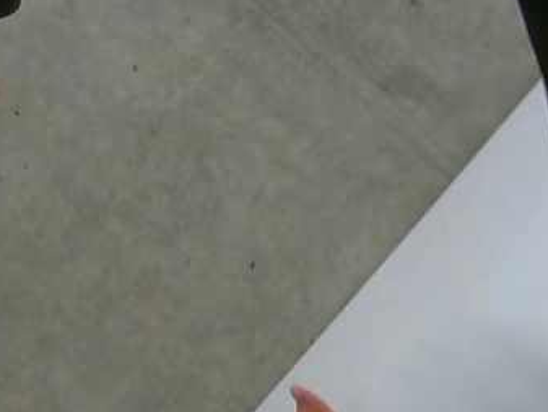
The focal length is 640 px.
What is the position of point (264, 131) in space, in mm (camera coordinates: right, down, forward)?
(-10, -75, 636)

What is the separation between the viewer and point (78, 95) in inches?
24.01

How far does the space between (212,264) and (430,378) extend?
0.272 metres

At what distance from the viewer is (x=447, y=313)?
0.480 metres

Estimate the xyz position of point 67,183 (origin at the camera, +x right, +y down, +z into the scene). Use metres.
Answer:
(-0.203, -0.022, 0.619)

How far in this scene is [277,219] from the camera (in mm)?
648

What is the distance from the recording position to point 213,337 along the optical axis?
655 mm

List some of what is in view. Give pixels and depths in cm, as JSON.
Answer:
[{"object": "grey concrete wall", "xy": [49, 220], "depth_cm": 62.1}]

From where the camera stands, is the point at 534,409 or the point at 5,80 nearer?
the point at 534,409

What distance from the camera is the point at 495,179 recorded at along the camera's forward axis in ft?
1.899

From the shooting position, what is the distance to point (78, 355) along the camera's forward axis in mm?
641

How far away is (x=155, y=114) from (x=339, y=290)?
257mm

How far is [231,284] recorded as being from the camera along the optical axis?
0.650m

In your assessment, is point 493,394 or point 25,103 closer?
point 493,394

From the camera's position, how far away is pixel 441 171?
66.3 cm

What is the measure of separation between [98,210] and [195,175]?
102mm

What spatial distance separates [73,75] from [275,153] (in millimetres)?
212

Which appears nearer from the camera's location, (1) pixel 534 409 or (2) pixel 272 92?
(1) pixel 534 409
